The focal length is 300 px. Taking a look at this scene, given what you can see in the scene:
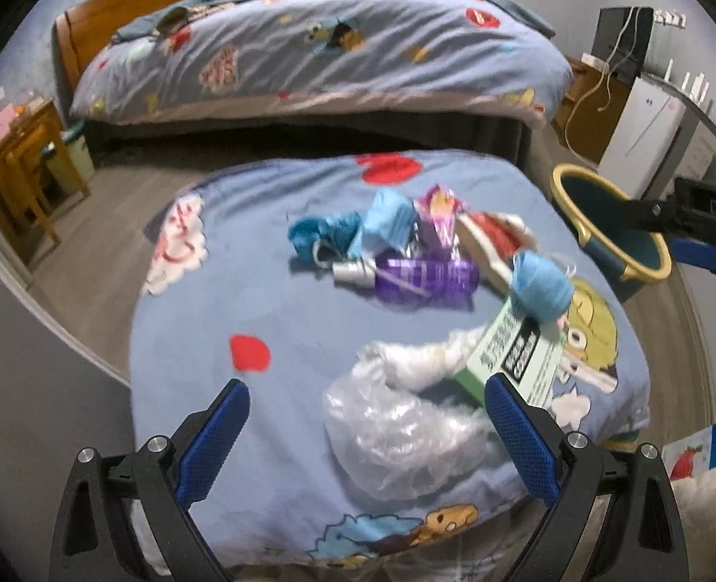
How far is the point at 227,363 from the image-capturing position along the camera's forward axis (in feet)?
0.698

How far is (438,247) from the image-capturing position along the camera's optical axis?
0.266m

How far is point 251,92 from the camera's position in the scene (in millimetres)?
602

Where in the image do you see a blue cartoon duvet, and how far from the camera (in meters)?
[320,52], 0.504 meters

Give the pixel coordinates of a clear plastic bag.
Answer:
[402, 437]

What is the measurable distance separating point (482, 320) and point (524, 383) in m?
0.085

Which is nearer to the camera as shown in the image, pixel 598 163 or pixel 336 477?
pixel 336 477

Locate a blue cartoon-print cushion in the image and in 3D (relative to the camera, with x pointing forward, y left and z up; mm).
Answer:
(282,326), at (237, 62, -29)

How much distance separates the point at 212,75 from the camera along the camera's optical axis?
23.36 inches

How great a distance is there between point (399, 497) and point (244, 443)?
111mm

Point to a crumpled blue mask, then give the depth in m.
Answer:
[542, 283], 0.189 m

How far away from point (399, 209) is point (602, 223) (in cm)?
48.2

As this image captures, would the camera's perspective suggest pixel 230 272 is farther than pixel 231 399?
Yes

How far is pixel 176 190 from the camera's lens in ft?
2.458

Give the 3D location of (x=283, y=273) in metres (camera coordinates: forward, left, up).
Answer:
(0.270, 0.069, 0.016)

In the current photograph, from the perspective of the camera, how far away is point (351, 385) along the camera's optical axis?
0.568 feet

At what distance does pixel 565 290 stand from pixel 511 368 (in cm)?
7.8

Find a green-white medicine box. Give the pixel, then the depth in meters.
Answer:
(513, 365), 0.179 meters

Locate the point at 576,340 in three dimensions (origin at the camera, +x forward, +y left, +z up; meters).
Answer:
(0.233, -0.217, -0.049)

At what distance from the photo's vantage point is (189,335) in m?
0.225

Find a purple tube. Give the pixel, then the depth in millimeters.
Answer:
(417, 276), 253 millimeters

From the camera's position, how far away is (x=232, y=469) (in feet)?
0.542

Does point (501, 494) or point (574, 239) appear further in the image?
point (574, 239)
